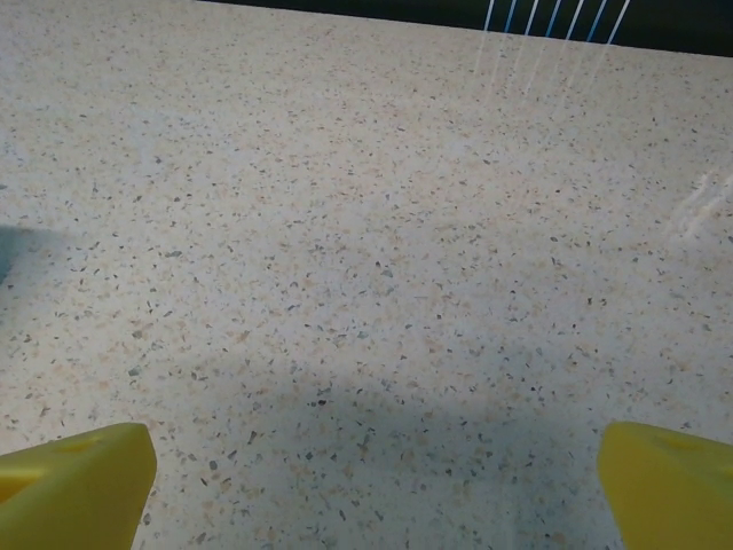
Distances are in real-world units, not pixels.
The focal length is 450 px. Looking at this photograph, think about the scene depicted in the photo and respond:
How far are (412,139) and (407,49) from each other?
11.9cm

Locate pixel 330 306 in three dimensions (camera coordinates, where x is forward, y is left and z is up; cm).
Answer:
(19.8, 1.7, -1.2)

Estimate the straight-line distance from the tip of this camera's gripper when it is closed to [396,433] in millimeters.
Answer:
76

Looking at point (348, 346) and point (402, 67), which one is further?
point (402, 67)

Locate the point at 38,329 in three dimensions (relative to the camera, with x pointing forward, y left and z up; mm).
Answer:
(184, 137, -21)

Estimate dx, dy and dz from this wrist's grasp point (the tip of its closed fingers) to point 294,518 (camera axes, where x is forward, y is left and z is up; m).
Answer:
(0.053, 0.025, -0.044)

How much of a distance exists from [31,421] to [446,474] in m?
0.150

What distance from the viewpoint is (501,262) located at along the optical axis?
219mm

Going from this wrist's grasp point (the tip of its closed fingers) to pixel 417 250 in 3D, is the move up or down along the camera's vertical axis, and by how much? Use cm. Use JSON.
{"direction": "up", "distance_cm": 4.9}

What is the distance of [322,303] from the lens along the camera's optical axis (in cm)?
19.9

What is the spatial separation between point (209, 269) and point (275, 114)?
5.16 inches

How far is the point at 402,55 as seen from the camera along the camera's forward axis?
13.62 inches

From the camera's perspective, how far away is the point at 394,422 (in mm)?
168

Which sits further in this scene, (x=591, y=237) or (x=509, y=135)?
(x=509, y=135)

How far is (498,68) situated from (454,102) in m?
0.068

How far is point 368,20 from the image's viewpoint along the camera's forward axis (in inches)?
15.07

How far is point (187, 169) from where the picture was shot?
25.0cm

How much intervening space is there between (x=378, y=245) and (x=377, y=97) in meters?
0.137

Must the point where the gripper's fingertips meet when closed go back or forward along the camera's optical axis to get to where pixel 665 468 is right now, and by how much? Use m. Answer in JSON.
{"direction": "back", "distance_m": 0.019}

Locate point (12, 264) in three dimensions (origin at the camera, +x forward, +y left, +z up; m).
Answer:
(0.203, 0.163, 0.007)

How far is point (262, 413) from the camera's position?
0.548ft

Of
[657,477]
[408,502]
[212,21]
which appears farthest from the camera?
[212,21]

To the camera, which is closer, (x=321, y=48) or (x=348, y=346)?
(x=348, y=346)

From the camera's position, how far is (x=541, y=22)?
1.289ft

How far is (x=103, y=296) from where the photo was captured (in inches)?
7.69

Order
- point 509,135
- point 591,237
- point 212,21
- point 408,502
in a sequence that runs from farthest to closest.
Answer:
point 212,21, point 509,135, point 591,237, point 408,502

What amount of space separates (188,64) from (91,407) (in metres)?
0.258
